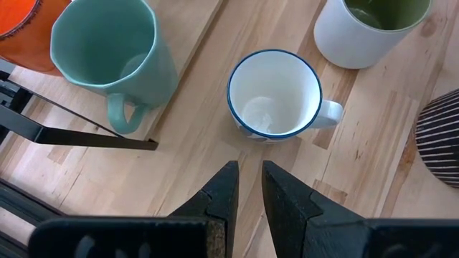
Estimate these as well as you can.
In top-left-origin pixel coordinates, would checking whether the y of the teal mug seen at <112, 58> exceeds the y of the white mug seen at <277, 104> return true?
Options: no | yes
no
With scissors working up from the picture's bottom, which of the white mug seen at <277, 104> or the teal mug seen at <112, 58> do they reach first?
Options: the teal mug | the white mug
the white mug
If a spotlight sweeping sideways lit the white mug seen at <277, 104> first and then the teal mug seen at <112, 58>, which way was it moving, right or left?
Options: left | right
left
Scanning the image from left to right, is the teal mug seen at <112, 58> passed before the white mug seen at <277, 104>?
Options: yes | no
yes
